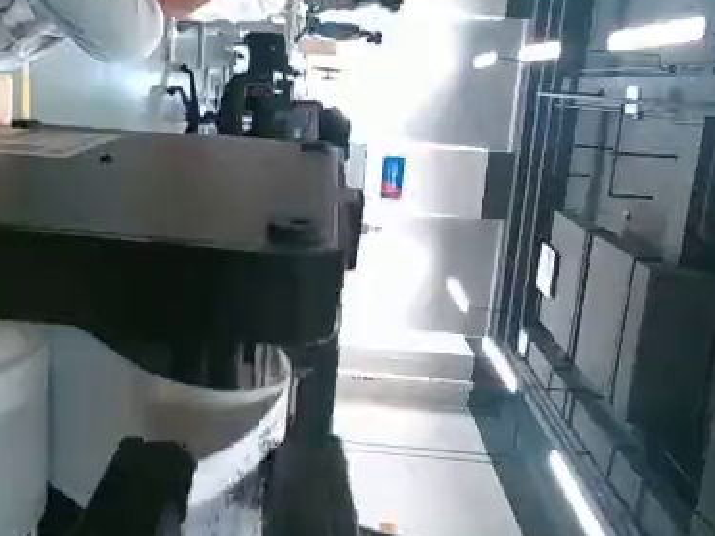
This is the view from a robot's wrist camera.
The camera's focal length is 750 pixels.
Operator: Depth of the surface at 548,258 from the viewer (m)? Digits only.
Robot: 7.04
Operator: From the camera, how far is the surface at 629,268 (m)? Digits only.
Robot: 5.83
Operator: Could you estimate how far the surface at 137,95 is from the camera (m)? Digits only.
Robot: 3.53
Operator: Could you check which is nearer to the camera, the surface at 533,139 or the surface at 260,2?
Robot: surface at 260,2
Operator: From the viewpoint of this shot, is the surface at 233,346 under 0.3 m away? Reply YES or NO.
Robot: YES.
Operator: Need depth of the surface at 641,304 from the camera. I need it in m. Digits only.
Robot: 5.53
Operator: what's the real distance the surface at 137,95 to the surface at 629,268
I need it in m. Digits only.
Robot: 3.96
